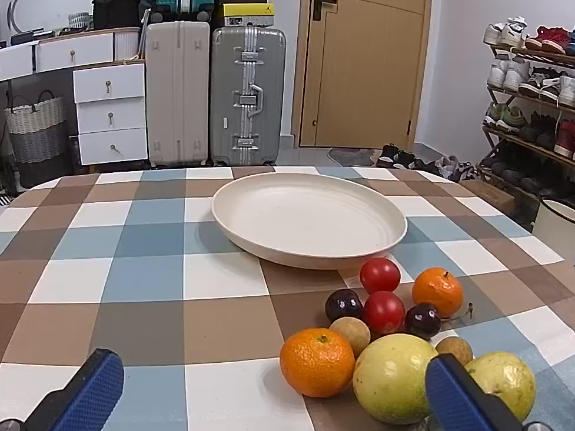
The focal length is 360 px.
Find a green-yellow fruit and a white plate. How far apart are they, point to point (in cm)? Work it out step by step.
Green-yellow fruit: at (392, 366), depth ≈ 16.4 cm
White plate: at (294, 220), depth ≈ 38.5 cm
Difference in the image plane ≈ 9.4 cm
Depth difference = 38.5 - 16.4 = 22.1 cm
Total distance = √(difference in the image plane² + depth difference²) = √(9.4² + 22.1²) = 24.0 cm
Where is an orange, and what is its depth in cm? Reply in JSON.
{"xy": [317, 358], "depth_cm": 18.3}
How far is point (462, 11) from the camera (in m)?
1.710
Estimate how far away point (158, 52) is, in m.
1.386
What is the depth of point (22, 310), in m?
0.232
